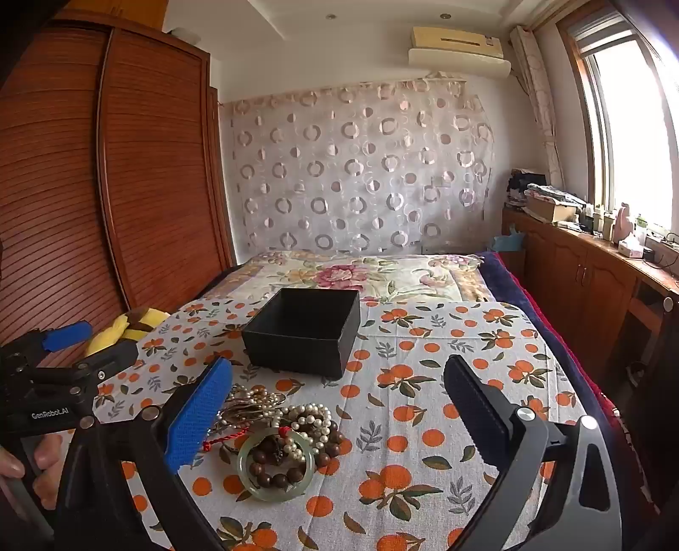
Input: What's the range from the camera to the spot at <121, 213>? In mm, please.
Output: 703
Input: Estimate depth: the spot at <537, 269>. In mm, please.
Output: 1403
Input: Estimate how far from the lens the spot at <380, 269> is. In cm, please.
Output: 132.8
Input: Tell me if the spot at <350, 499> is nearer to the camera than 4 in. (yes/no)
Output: No.
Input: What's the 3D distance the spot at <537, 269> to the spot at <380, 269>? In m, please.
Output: 1.151
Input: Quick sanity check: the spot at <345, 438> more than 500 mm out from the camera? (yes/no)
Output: No.
